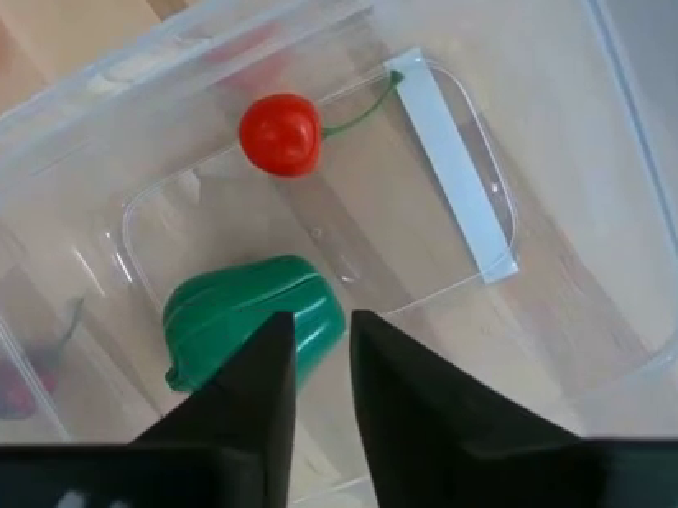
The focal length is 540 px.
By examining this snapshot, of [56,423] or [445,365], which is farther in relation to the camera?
[56,423]

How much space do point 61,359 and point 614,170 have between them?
212 millimetres

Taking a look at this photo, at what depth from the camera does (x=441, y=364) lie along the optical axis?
0.08 m

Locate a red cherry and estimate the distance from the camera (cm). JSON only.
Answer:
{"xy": [280, 132], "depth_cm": 15.6}

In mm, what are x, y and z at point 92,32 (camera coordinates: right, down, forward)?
(-83, -75, 169)

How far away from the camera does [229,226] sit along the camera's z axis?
0.19m

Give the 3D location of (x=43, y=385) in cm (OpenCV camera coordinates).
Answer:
(-11.6, 5.2, 19.9)

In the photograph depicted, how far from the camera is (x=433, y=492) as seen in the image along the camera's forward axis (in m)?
0.07

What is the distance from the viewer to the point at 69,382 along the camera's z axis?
199 millimetres

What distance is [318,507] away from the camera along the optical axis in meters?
0.22

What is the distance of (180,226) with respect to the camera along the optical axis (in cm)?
18.7

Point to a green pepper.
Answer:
(247, 321)

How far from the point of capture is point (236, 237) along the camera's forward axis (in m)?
0.19

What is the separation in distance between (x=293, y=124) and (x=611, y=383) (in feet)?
0.50

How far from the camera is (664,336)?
0.680ft

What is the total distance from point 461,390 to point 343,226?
12.1cm

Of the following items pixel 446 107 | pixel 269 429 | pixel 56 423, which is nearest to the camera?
pixel 269 429

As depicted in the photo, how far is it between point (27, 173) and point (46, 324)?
0.190 feet

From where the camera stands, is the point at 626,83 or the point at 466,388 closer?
the point at 466,388
